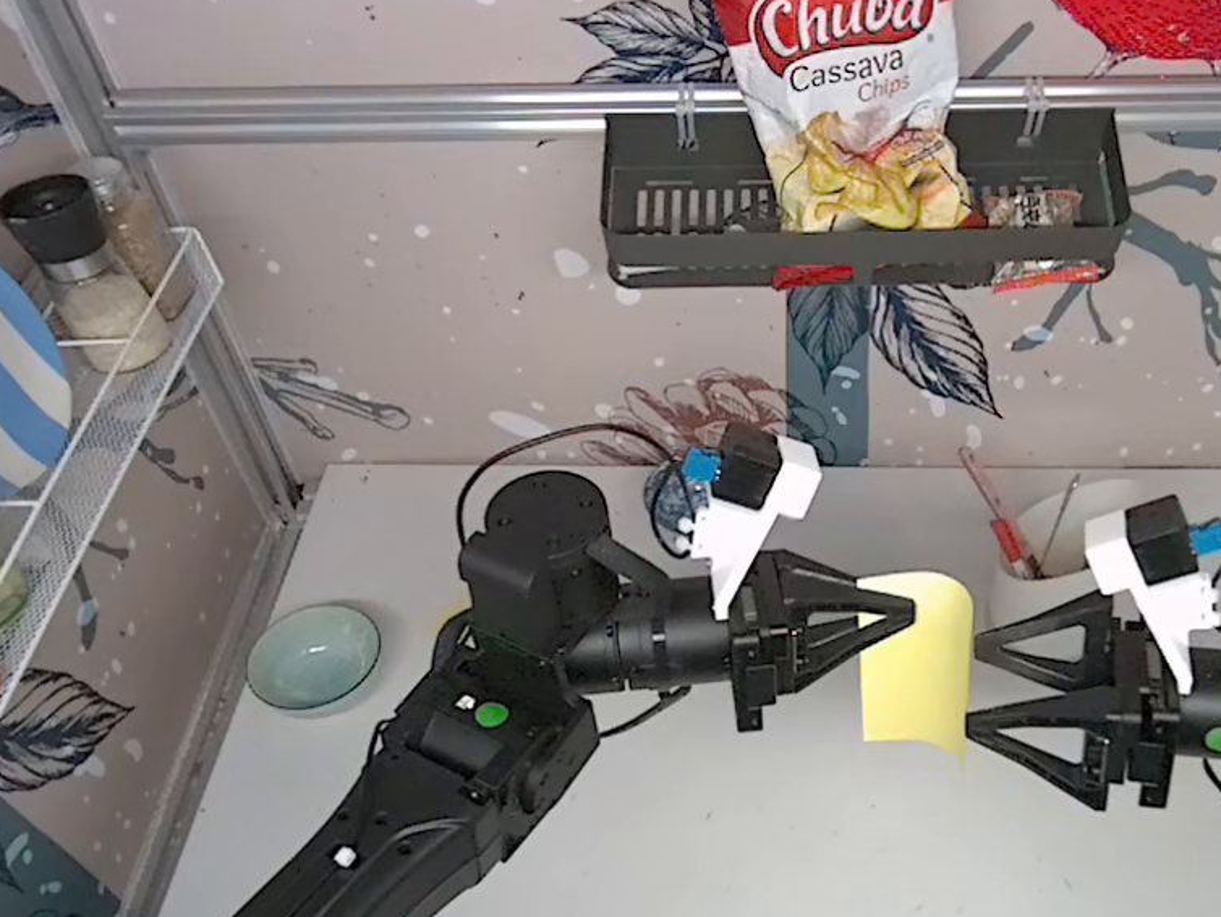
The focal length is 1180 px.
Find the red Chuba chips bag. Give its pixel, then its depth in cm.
(836, 12), 80.9 cm
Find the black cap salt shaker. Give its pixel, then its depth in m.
(62, 226), 0.797 m
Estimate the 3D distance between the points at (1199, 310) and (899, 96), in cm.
45.5
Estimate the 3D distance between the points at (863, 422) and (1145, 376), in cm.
29.3
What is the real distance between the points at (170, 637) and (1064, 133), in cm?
96.6
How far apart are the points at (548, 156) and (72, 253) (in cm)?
38.2
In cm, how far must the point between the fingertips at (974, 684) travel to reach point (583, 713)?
21.0
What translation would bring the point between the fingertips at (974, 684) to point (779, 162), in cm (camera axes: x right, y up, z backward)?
-10.5, 37.3, -26.1
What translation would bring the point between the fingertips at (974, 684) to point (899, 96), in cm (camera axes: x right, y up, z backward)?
-1.8, 40.9, -22.6
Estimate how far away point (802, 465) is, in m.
0.569
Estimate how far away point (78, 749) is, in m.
0.955
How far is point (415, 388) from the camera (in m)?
1.206
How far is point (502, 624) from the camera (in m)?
0.553
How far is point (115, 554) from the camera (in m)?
1.011
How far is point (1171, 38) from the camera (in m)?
0.953
